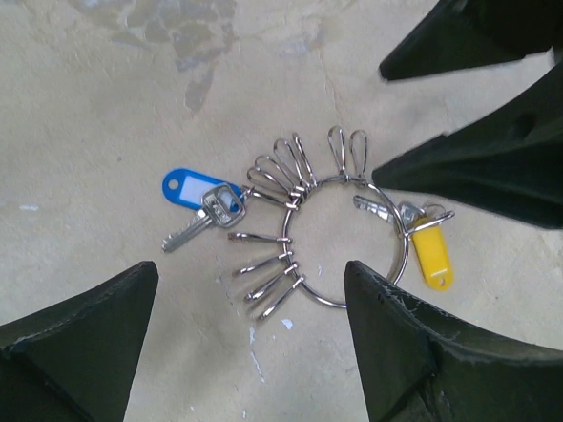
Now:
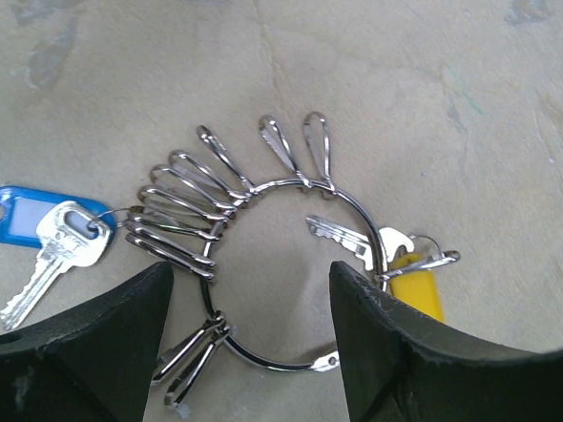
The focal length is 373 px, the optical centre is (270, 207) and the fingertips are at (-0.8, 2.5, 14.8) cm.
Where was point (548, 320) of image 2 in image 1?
[536, 273]
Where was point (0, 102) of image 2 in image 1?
[169, 118]
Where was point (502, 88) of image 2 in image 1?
[486, 111]
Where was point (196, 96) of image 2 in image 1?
[287, 116]
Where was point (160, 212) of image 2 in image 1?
[263, 189]
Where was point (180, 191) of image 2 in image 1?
[275, 175]
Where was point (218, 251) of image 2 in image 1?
[296, 218]
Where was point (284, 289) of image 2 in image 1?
[340, 247]
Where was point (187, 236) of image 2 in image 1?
[276, 207]
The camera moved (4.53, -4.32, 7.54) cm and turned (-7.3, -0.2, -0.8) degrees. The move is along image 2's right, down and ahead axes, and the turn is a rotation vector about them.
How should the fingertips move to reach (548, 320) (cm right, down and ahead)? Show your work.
Match in image 1: (536, 273)
Lens distortion: small
Without the rotation = (536, 273) rotated by (7.3, 0.2, 0.8) degrees = (533, 229)
Disparity in y = 229 - 320 = -91 px
Pixels from centre = 229 - 207 = 22 px
Depth = (focal length * move down - pixels from centre * move ahead) / disparity = (373 * (-4.32) - 22 * 7.54) / (-91) = (-1611.36 - 165.88) / (-91) = -1777.24 / (-91) = 19.5 cm
Right of the camera ~ 14.8 cm
Down from the camera ~ 6.0 cm
Offset = (right, down, depth) - fingertips = (14.8, 6.0, 19.5) - (-0.8, 2.5, 14.8) = (15.6, 3.5, 4.7) cm
Between the fingers? no
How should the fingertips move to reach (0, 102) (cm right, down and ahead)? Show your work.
Match in image 1: (169, 118)
Lens distortion: small
Without the rotation = (169, 118) rotated by (7.3, 0.2, 0.8) degrees = (168, 65)
Disparity in x = 168 - 0 = 168 px
Pixels from centre = 168 - 270 = -102 px
Depth = (focal length * move right - pixels from centre * move ahead) / disparity = (373 * 4.53 - (-102) * 7.54) / 168 = (1689.69 - (-769.08)) / 168 = 2458.77 / 168 = 14.6 cm
Right of the camera ~ -10.7 cm
Down from the camera ~ -4.2 cm
Offset = (right, down, depth) - fingertips = (-10.7, -4.2, 14.6) - (-0.8, 2.5, 14.8) = (-9.9, -6.7, -0.2) cm
Between the fingers? no
